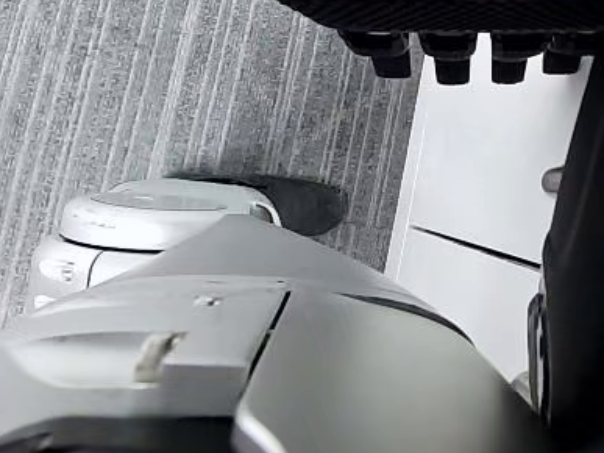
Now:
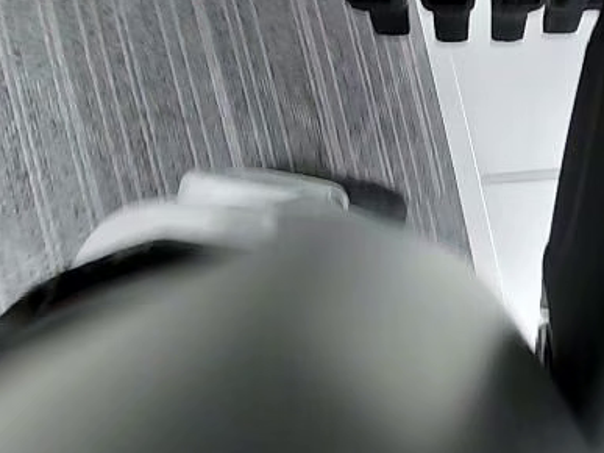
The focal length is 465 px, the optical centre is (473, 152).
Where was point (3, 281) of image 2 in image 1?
out of view
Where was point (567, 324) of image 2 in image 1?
on the gripper
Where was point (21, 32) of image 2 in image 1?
out of view
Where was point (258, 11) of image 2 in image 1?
out of view
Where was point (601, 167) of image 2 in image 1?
on the gripper
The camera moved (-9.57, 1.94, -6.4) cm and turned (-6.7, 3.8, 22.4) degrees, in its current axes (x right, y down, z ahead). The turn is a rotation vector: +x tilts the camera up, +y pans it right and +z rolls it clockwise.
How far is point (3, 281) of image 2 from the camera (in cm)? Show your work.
Match in image 1: out of view, so can't triangulate
Estimated depth ≈ 46.5 cm
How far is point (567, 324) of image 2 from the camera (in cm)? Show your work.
Match in image 1: it moves with the camera, so can't triangulate
Estimated depth ≈ 6.5 cm
